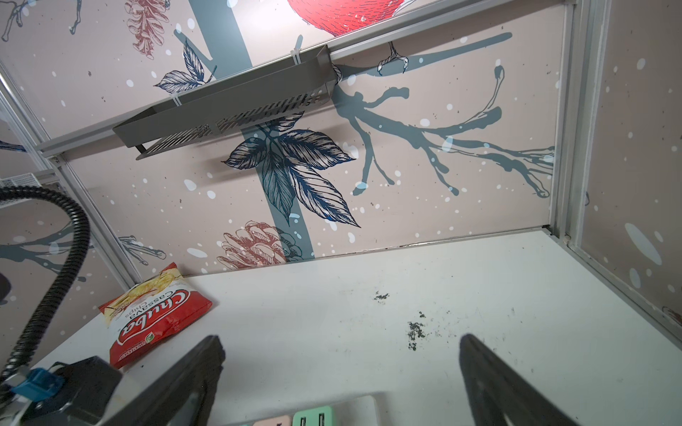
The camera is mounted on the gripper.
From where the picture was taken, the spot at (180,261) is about 75.1 centimetres away.
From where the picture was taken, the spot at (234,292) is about 57.9 centimetres away.
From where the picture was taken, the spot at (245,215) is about 65.8 centimetres away.
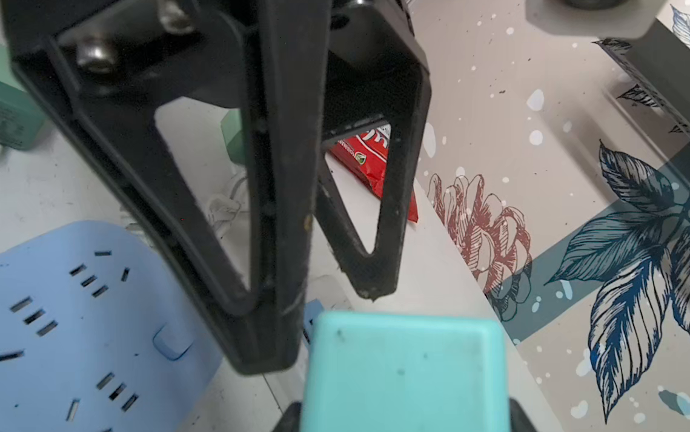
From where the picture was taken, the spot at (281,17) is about 7.2 centimetres away.
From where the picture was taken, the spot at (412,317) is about 8.4 centimetres away.
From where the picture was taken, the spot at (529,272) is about 63.5 centimetres away.
